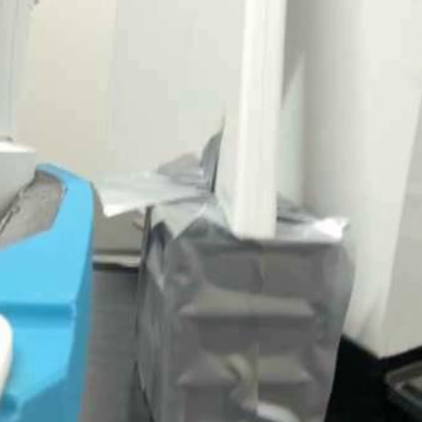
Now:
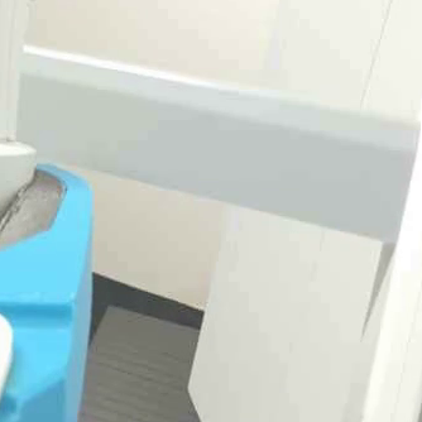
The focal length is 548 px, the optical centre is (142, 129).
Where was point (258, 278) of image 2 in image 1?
[151, 31]
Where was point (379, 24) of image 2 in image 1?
out of view
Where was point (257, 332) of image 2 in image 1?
[156, 72]
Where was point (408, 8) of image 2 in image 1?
out of view
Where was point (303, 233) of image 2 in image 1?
out of view
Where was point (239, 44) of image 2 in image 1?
out of view
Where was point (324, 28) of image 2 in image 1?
out of view
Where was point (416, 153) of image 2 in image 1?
out of view
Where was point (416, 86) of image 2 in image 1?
out of view
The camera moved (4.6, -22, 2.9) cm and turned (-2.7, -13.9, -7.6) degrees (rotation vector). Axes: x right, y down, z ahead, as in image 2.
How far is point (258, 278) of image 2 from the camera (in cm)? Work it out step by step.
In image 1: (151, 31)
Lens distortion: small
Without the rotation = (151, 31) rotated by (2.7, 13.9, 7.6) degrees = (303, 11)
Disparity in y = 11 - 278 = -267 px
Pixels from centre = 11 - 129 = -118 px
Depth = (focal length · move down - pixels from centre · move ahead) / disparity = (548 · (-22) - (-118) · 2.9) / (-267) = (-12056 - (-342.2)) / (-267) = -11713.8 / (-267) = 43.9 cm
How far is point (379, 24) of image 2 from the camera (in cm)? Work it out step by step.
In image 1: out of view, so can't triangulate
Depth ≈ 34.3 cm
